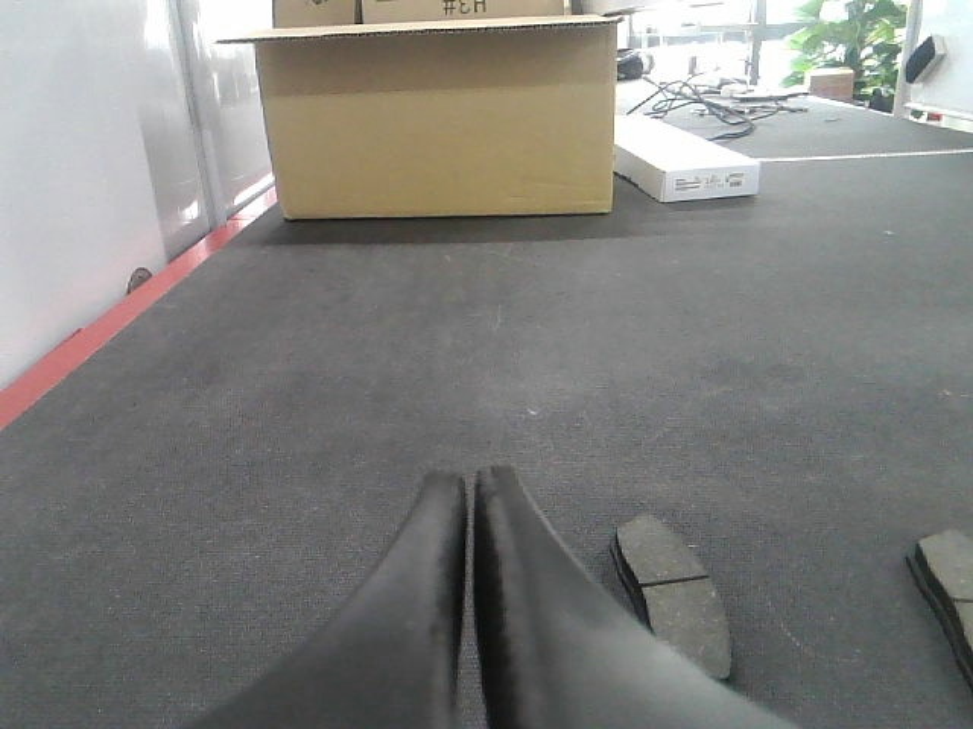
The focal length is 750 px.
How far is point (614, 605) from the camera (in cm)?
7.8
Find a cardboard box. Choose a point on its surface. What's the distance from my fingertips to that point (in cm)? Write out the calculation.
Where the fingertips would meet: pixel (472, 519), depth: about 12.0 cm
Cardboard box: pixel (437, 117), depth: about 98.3 cm
Ahead = object depth - fingertip depth = 98.3 - 12.0 = 86.3 cm
Right of the fingertips: about -4.5 cm
Down from the fingertips: about -31.3 cm
Total distance = sqrt(ahead^2 + right^2 + down^2) = sqrt(86.3^2 + (-4.5)^2 + (-31.3)^2) = 91.9 cm
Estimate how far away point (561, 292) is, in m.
0.740
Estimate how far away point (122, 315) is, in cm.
74.6
